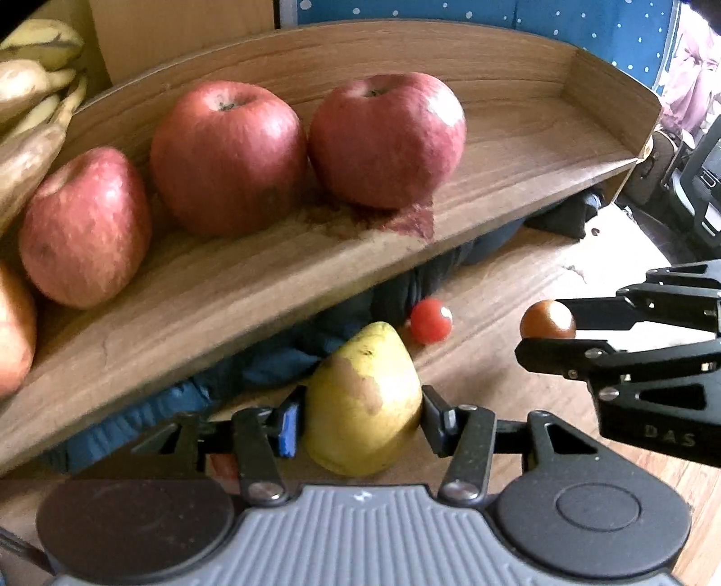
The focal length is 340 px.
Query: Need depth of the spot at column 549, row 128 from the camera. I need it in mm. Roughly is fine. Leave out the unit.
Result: 207
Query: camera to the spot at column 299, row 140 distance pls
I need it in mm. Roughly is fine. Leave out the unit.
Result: 115
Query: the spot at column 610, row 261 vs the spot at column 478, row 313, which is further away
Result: spot at column 610, row 261
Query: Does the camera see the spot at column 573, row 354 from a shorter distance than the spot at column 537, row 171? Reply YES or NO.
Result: YES.
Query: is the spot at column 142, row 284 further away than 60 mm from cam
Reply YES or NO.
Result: YES.
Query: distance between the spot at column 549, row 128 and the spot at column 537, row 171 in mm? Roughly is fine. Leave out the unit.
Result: 77
